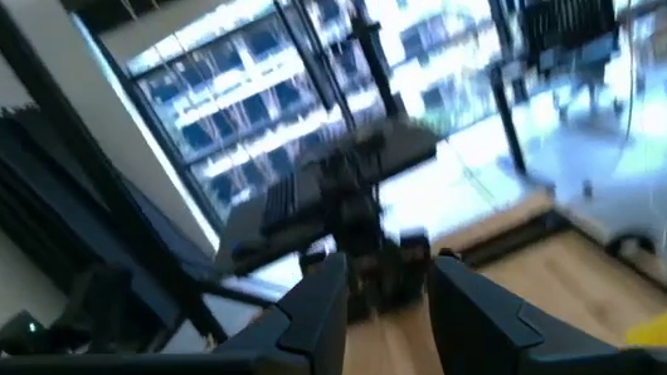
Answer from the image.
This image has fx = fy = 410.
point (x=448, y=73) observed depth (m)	3.27
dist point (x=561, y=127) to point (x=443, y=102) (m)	0.92
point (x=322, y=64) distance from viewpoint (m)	2.90
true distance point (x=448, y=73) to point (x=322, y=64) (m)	1.07
